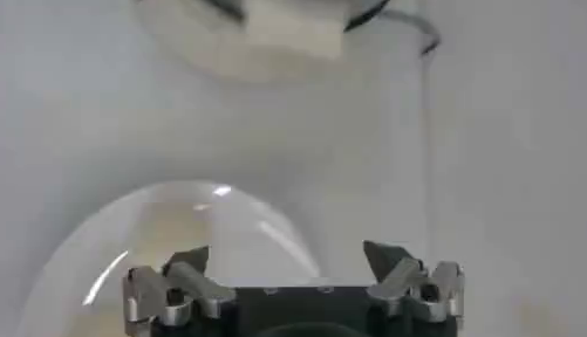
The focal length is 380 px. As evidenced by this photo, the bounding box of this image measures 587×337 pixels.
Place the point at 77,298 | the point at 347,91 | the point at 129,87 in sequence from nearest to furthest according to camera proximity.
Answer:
the point at 77,298 → the point at 129,87 → the point at 347,91

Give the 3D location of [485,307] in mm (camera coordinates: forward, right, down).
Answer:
(467, 227, 164)

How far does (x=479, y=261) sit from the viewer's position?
48.0cm

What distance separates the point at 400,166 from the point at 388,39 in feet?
0.662

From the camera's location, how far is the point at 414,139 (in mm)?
595

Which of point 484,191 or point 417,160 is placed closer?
point 484,191

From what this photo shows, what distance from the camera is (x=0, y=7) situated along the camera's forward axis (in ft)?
1.253

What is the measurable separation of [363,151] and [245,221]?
204mm

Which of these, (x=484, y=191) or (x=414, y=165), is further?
(x=414, y=165)

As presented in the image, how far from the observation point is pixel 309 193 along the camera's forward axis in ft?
1.654

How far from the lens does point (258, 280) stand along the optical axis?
453 millimetres

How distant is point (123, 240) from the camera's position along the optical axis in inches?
15.45

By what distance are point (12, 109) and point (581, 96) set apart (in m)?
0.577

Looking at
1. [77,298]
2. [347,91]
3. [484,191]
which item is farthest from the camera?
[347,91]

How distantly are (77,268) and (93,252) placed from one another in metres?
0.021

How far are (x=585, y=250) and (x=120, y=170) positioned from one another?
1.560ft

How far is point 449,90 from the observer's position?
547 mm

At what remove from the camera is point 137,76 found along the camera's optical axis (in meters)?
0.431

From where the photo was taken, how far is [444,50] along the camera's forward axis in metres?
0.560

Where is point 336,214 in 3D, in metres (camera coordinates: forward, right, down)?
(0.518, 0.057, 0.062)

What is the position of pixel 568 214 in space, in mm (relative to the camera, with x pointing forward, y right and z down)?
(395, 274, 46)

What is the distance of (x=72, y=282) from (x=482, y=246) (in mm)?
464
